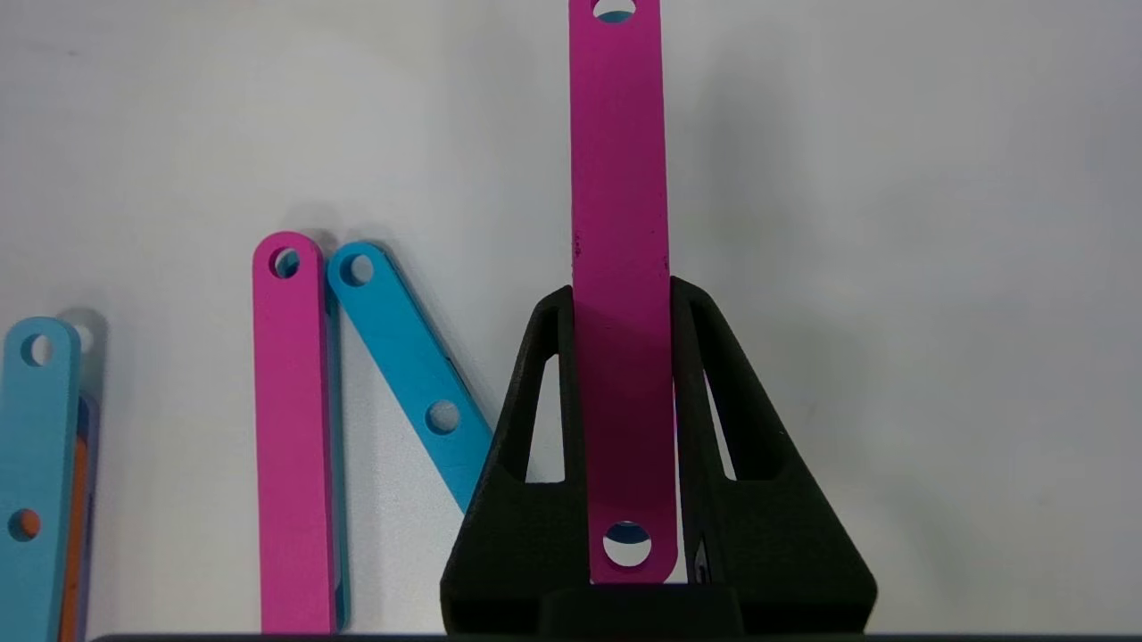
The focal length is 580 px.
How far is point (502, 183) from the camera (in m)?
0.180
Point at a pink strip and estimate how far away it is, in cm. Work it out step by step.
Position in the image: (620, 266)
Opposite edges: (574, 292), (669, 289)
Apparent size = √((669 − 574)² + (292 − 289)²) = 95 px
Physical size ≈ 1.9 cm
Distance = focal length × physical size ÷ apparent size = 580 × 1.9 ÷ 95 = 11.6 cm
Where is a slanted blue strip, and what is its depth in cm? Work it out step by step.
Position in the image: (378, 304)
Opposite edges: (390, 387), (445, 354)
Apparent size = √((445 − 390)² + (387 − 354)²) = 64 px
Physical size ≈ 1.9 cm
Distance = focal length × physical size ÷ apparent size = 580 × 1.9 ÷ 64 = 17.2 cm
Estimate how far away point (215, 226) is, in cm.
18.0
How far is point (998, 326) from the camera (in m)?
0.174
